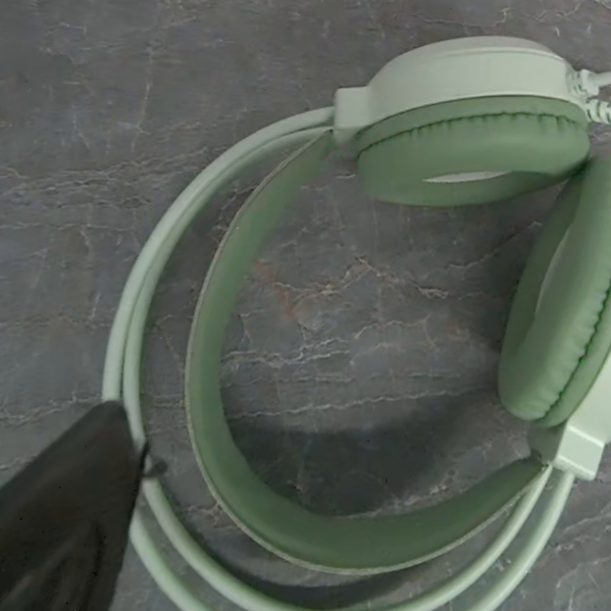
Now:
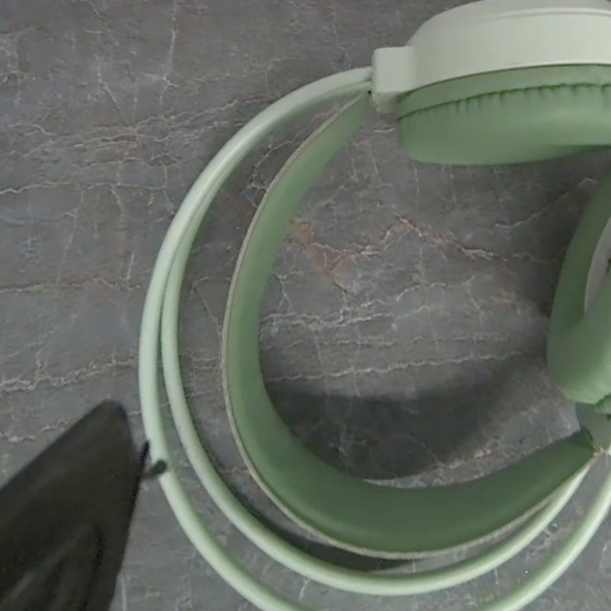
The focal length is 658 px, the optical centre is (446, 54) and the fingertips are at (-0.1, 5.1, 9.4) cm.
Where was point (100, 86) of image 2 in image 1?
[75, 133]
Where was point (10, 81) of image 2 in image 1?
out of view
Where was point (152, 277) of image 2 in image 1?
[118, 307]
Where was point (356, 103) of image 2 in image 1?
[318, 141]
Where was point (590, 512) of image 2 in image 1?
[538, 529]
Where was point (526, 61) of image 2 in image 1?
[471, 92]
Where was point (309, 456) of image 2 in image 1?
[268, 490]
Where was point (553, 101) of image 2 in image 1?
[495, 127]
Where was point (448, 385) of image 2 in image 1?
[404, 421]
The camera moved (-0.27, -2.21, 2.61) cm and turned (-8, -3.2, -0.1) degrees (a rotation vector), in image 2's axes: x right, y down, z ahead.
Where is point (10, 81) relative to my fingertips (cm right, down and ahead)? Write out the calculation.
Same point in image 1: out of view, so can't triangulate
Estimated depth ≈ 27.5 cm
Right of the camera ≈ -18.3 cm
Down from the camera ≈ 1.0 cm
Offset = (right, down, depth) - fingertips = (-18.3, 1.0, 27.5) - (-0.1, 5.1, 9.4) = (-18.2, -4.1, 18.1) cm
Would the fingertips close on that exact spot? no
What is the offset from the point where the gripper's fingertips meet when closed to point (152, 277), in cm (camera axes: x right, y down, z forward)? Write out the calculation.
Same point in image 1: (118, 307)
Lens distortion: small
With the camera's turn undone = (118, 307) rotated by (8, 3.2, 0.1) degrees = (175, 201)
Disparity in y = 201 - 277 = -76 px
Pixels from centre = 201 - 54 = 147 px
Depth = (focal length · move down - pixels from centre · move ahead) / disparity = (658 · (-2.21) - 147 · 2.61) / (-76) = (-1454.18 - 383.67) / (-76) = -1837.85 / (-76) = 24.2 cm
Right of the camera ≈ -10.8 cm
Down from the camera ≈ 7.6 cm
Offset = (right, down, depth) - fingertips = (-10.8, 7.6, 24.2) - (-0.1, 5.1, 9.4) = (-10.7, 2.5, 14.8) cm
Would the fingertips close on that exact spot? no
